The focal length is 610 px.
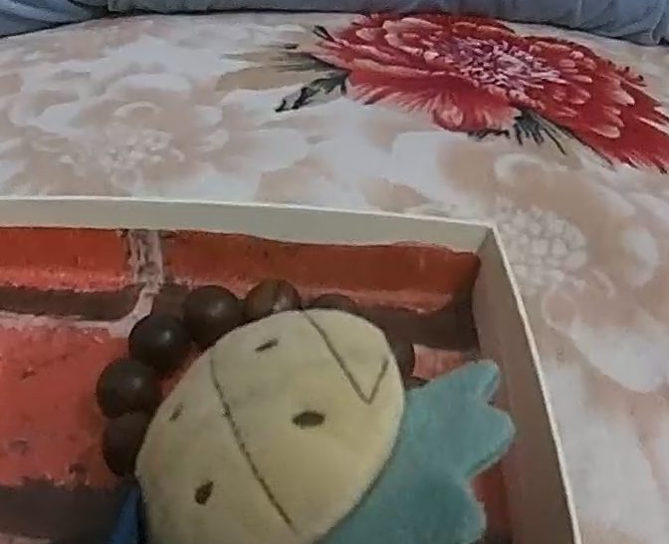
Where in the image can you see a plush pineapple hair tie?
(276,451)

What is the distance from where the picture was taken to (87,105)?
0.333m

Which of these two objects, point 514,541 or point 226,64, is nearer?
point 514,541

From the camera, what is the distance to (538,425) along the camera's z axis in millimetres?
146

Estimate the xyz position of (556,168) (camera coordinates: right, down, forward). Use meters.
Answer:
(0.106, -0.050, 0.276)

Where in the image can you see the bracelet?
(154, 352)

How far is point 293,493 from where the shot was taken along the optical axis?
0.094 metres

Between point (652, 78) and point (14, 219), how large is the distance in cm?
48.4

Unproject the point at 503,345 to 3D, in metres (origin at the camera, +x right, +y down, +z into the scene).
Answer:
(0.051, 0.021, 0.180)

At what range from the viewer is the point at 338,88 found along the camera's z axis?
14.24 inches

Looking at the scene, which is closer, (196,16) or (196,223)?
(196,223)

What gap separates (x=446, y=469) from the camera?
3.62 inches

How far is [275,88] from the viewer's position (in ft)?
1.178

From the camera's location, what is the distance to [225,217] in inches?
8.05

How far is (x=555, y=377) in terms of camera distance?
195mm

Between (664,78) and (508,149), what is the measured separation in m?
0.286

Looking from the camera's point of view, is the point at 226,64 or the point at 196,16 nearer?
the point at 226,64

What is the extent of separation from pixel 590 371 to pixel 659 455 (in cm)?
3.9

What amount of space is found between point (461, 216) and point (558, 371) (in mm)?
83
